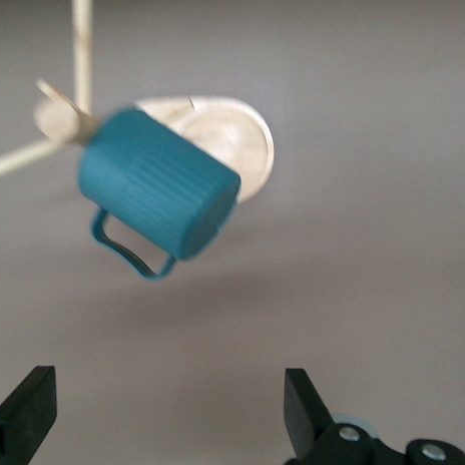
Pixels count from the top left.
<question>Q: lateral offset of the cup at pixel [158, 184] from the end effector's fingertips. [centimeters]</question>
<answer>Left by 1.4 centimetres.</answer>
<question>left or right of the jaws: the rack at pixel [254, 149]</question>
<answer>Right.</answer>
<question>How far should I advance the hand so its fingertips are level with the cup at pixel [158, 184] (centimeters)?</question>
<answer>About 9.2 centimetres.</answer>
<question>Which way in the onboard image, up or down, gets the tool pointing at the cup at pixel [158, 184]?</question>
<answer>Up.</answer>
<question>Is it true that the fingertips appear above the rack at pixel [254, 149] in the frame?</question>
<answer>No.</answer>
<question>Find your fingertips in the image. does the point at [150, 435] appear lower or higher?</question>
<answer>Lower.</answer>
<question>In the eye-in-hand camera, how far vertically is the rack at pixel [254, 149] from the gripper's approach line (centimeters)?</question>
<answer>Up by 13.5 centimetres.</answer>
